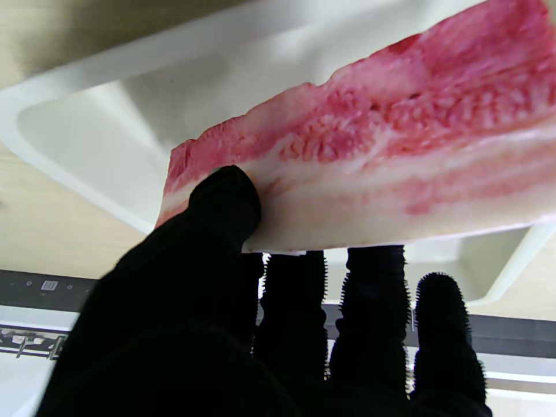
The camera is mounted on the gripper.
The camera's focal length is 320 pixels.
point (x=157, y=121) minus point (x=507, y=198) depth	9.3 centimeters.
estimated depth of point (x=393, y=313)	11.9 centimeters.
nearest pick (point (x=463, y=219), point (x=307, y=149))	Point (x=463, y=219).
